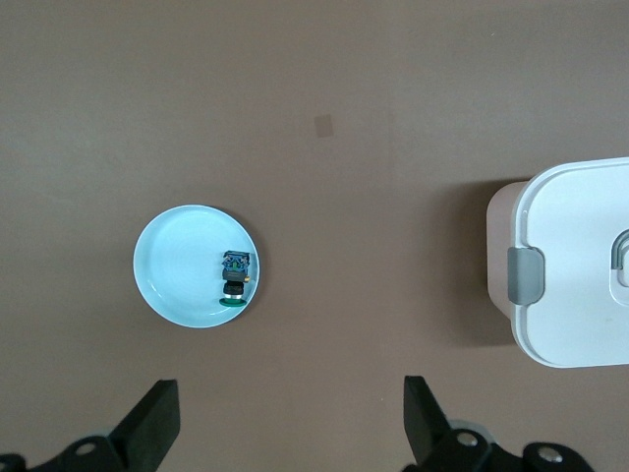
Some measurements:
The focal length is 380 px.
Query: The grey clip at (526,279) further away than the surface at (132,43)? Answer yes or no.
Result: No
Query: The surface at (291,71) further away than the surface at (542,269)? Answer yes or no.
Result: Yes
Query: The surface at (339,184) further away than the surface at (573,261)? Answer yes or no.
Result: Yes
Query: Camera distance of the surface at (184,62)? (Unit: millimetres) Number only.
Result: 528
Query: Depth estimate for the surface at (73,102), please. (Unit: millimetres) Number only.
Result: 537
